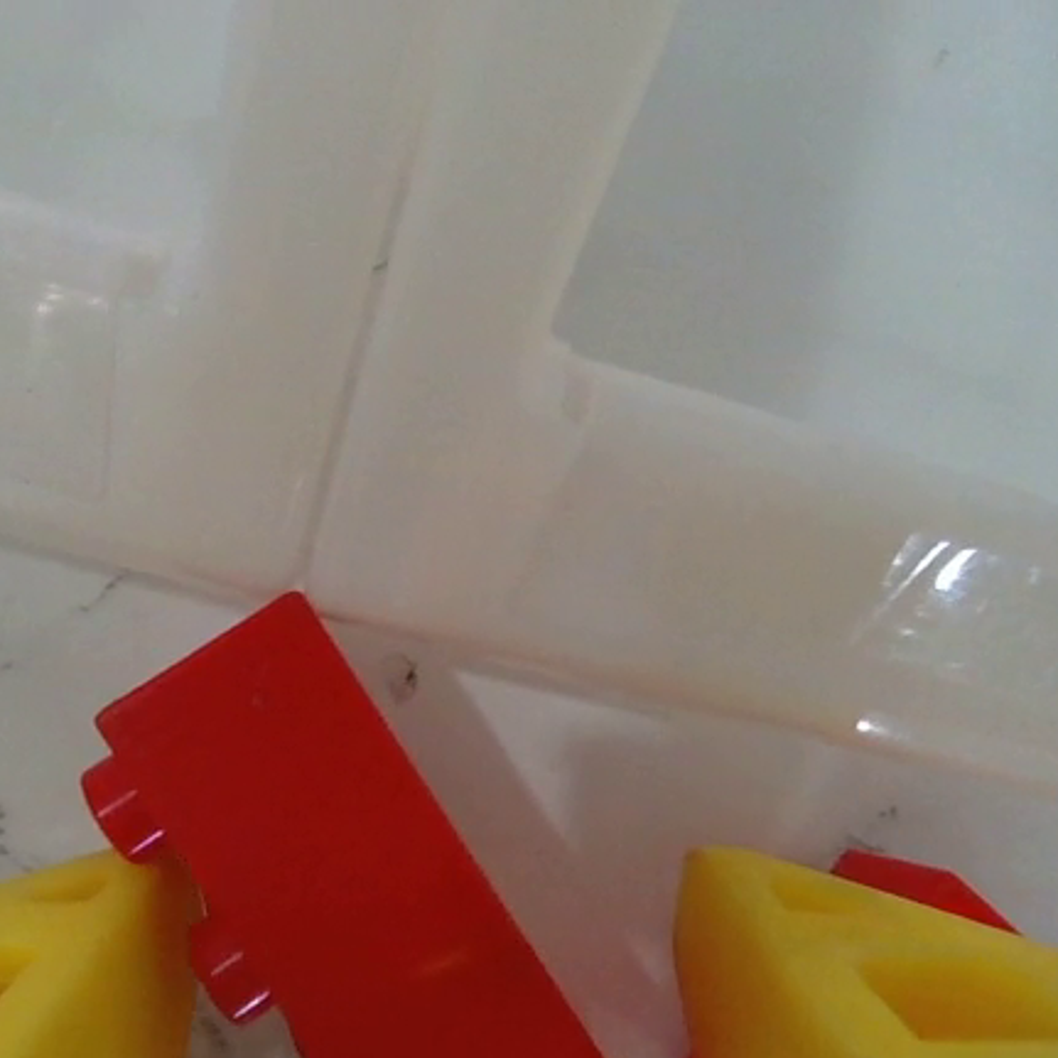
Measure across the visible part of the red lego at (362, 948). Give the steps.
Actual span ≈ 1.9 cm
Opposite edges: (278, 1004), (479, 873)
Span in pixels = √((479 - 278)² + (1004 - 873)²) = 240 px
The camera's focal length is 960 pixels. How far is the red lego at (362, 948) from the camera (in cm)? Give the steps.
Distance from the camera = focal length × actual span / span in pixels = 960 × 1.9 / 240 = 7.6 cm
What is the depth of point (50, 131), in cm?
10.7
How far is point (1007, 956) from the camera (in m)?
0.07
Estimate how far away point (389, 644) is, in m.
0.11
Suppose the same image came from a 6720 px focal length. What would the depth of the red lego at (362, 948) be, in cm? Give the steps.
Distance from the camera = focal length × actual span / span in pixels = 6720 × 1.9 / 240 = 53.2 cm
